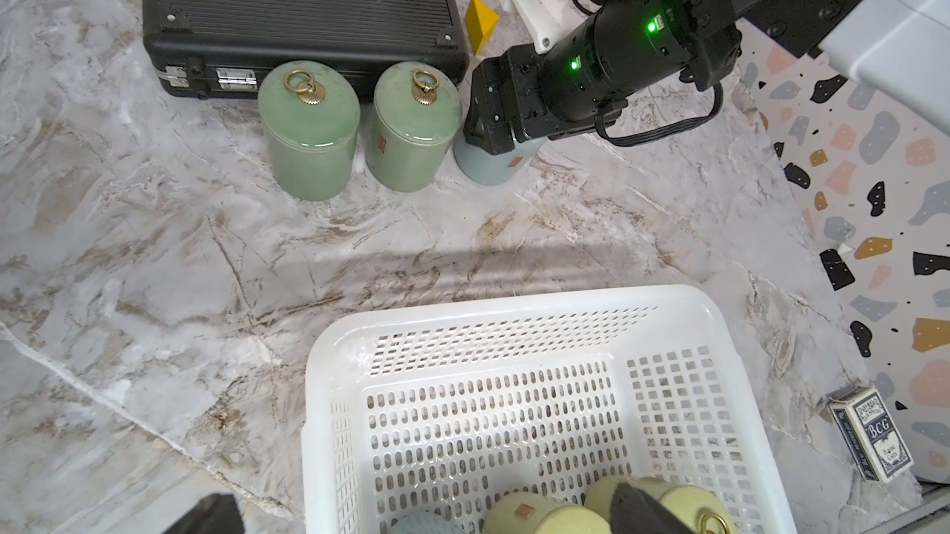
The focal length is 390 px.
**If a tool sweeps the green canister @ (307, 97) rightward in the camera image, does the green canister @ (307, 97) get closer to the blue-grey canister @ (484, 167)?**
yes

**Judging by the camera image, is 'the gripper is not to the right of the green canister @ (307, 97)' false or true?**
false

